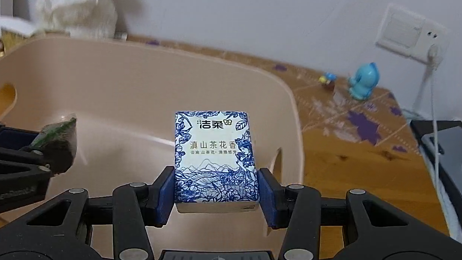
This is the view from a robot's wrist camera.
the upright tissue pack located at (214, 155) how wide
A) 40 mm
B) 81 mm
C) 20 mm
A
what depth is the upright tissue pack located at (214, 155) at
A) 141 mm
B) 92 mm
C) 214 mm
A
